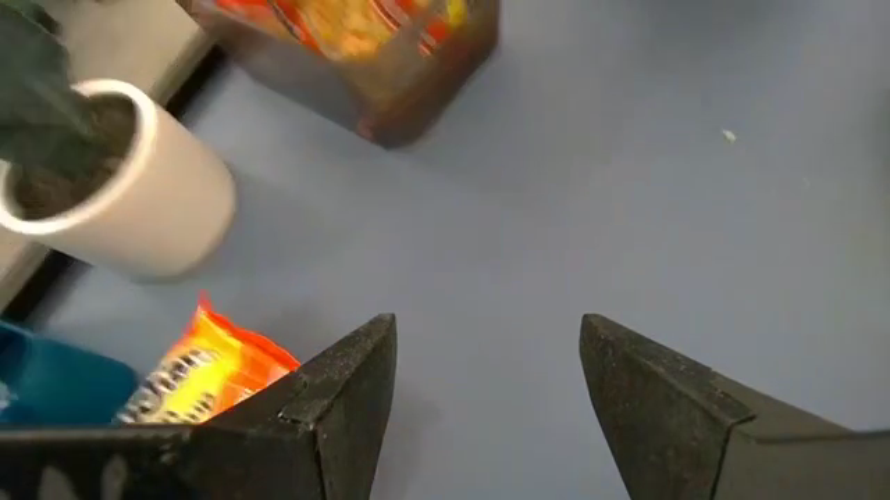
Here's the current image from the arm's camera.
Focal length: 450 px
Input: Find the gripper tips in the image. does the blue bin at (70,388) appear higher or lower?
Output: lower
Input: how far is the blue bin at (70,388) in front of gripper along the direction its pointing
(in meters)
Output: about 0.082 m
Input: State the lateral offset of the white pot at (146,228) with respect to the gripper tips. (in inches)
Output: 6.9 in left
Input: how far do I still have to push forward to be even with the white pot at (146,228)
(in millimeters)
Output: about 137 mm
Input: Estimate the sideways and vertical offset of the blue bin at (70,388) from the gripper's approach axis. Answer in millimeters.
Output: 193 mm left, 79 mm down
